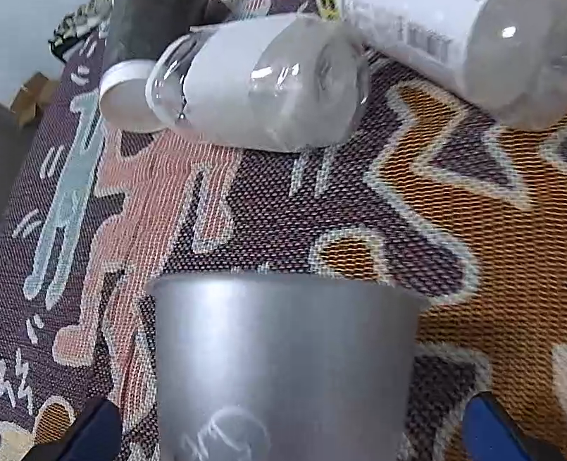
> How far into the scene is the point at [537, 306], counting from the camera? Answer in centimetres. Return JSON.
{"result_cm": 13.4}
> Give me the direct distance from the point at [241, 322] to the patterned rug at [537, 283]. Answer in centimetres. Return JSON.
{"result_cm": 11.1}
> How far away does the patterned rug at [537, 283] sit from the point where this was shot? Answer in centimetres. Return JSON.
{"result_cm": 13.7}
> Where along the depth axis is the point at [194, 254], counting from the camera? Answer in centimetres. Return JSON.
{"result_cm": 23.5}
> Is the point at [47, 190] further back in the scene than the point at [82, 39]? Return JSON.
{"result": false}
